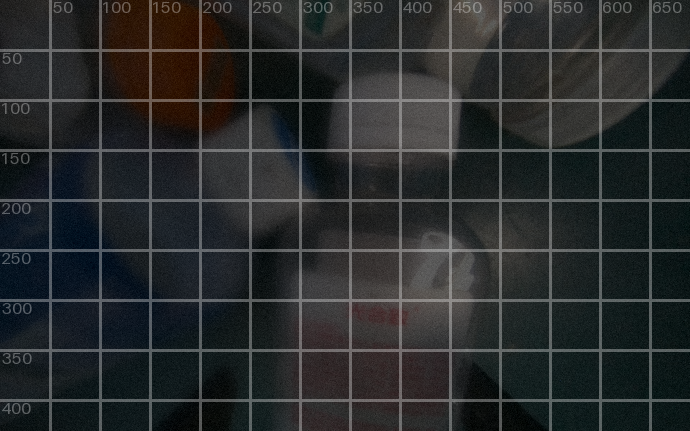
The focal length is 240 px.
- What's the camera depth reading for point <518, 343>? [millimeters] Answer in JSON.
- {"value_mm": 116}
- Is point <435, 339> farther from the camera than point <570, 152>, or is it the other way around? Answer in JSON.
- {"value": "point <570, 152>"}
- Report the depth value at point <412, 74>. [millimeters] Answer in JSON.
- {"value_mm": 60}
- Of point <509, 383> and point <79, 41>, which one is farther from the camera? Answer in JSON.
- {"value": "point <509, 383>"}
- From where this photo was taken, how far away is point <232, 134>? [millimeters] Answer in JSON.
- {"value_mm": 66}
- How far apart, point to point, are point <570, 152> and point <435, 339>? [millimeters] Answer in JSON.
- {"value_mm": 93}
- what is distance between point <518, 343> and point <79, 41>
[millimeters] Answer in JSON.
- {"value_mm": 189}
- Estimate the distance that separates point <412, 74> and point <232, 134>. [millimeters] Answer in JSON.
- {"value_mm": 49}
